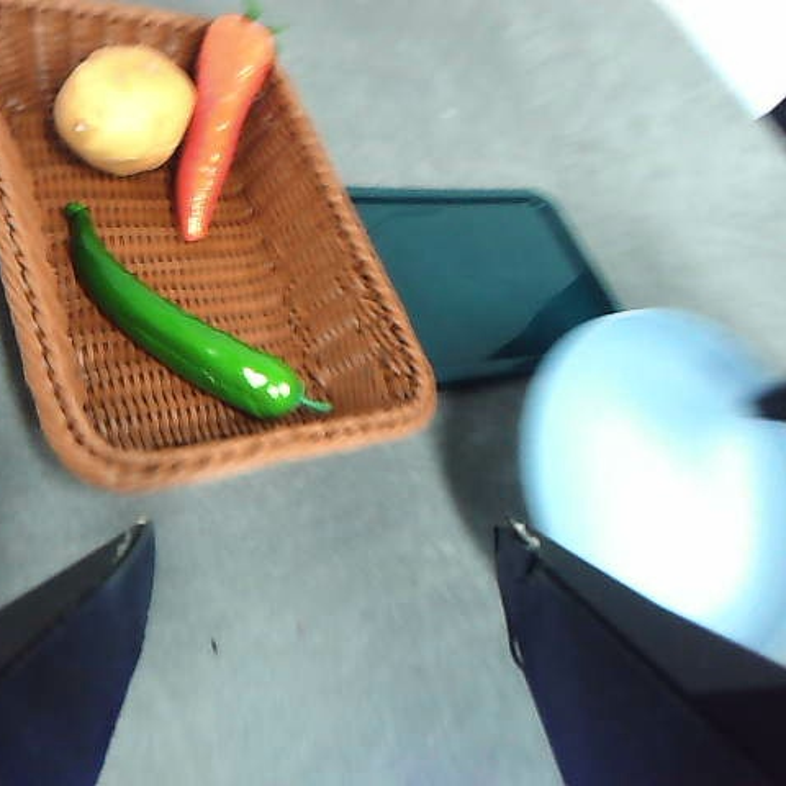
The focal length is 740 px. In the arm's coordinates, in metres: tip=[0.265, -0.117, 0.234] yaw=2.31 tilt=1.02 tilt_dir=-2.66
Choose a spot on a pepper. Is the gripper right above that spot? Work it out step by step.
Pepper: pixel (182, 334)
Spot straight below the gripper: (114, 755)
Gap right in the picture ~ -0.005 m (measured parallel to the ground, though from here the point appears right of the landing spot)
Gap up in the picture ~ 0.178 m
Picture right, in the arm's axes = (cos(yaw), sin(yaw)) = (cos(2.31), sin(2.31)) = (-0.674, 0.739)
Picture up, in the arm's axes = (-sin(yaw), cos(yaw)) = (-0.739, -0.674)
Move = gap right * picture right + gap up * picture up = -0.005 * (-0.674, 0.739) + 0.178 * (-0.739, -0.674) = (-0.128, -0.124) m
New position = tip + move = (0.265, -0.117) + (-0.128, -0.124) = (0.137, -0.241) m
Distance to move = sqrt((-0.128)**2 + (-0.124)**2) = 0.178 m
Lined up (within 0.02 m)? 0.178 >= 0.02, so no
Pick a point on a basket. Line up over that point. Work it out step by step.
Basket: pixel (54, 375)
Spot straight below the gripper: (114, 755)
Gap right in the picture ~ -0.056 m
Gap up in the picture ~ 0.127 m
Picture right, in the arm's axes = (cos(yaw), sin(yaw)) = (cos(2.31), sin(2.31)) = (-0.674, 0.739)
Picture up, in the arm's axes = (-sin(yaw), cos(yaw)) = (-0.739, -0.674)
Move = gap right * picture right + gap up * picture up = -0.056 * (-0.674, 0.739) + 0.127 * (-0.739, -0.674) = (-0.056, -0.127) m
New position = tip + move = (0.265, -0.117) + (-0.056, -0.127) = (0.209, -0.244) m
Distance to move = sqrt((-0.056)**2 + (-0.127)**2) = 0.139 m
Lined up already (within 0.02 m)? 0.139 >= 0.02, so no
